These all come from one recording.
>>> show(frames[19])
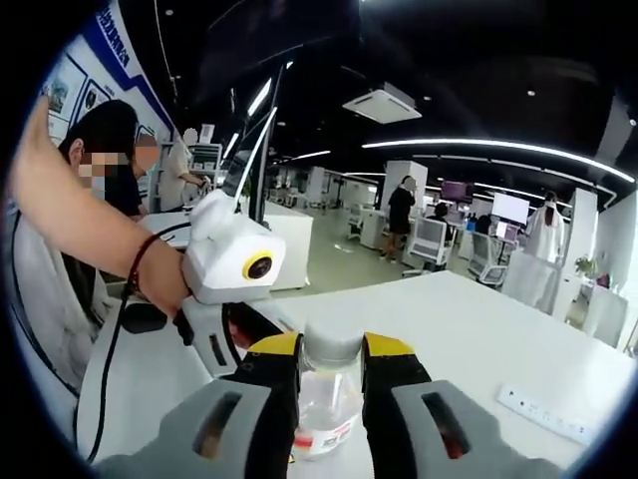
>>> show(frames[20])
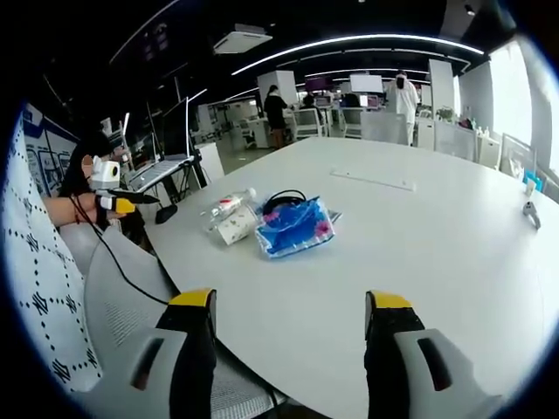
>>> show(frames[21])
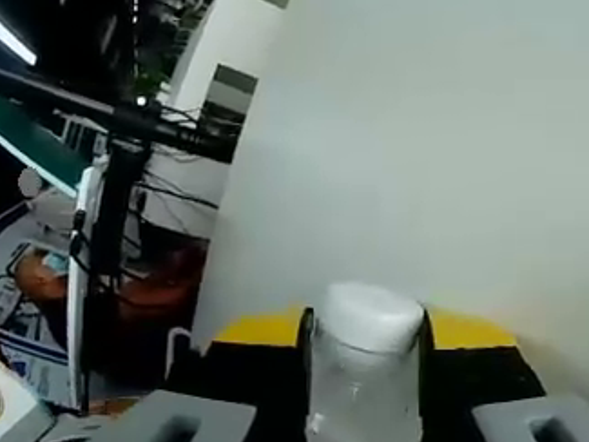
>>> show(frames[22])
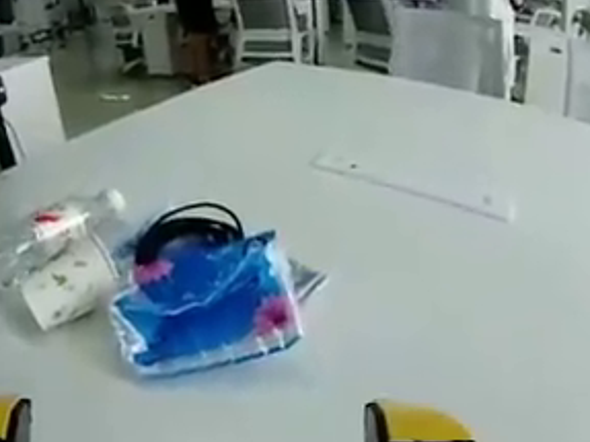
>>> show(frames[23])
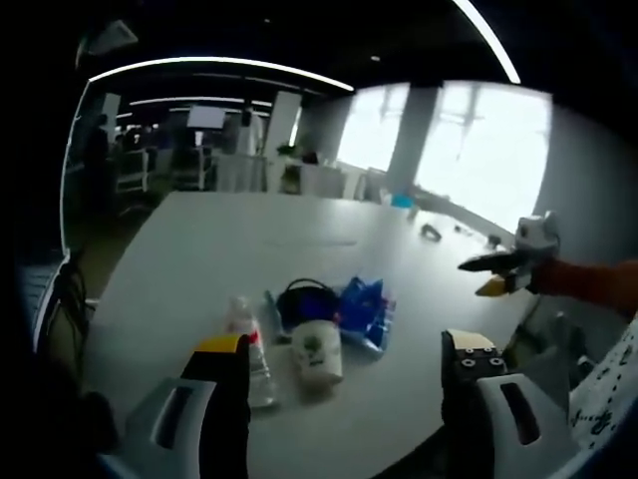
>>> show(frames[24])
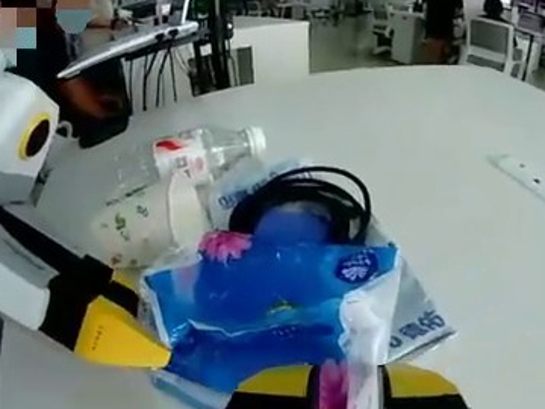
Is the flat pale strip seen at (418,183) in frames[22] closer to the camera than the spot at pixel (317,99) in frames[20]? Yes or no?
Yes.

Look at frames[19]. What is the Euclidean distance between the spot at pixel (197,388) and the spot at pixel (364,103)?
Roughly 349.0 centimeters.

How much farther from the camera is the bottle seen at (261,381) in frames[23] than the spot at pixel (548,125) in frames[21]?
10.7 centimeters.

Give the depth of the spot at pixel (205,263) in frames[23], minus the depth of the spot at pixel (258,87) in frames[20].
-447.8 centimeters.

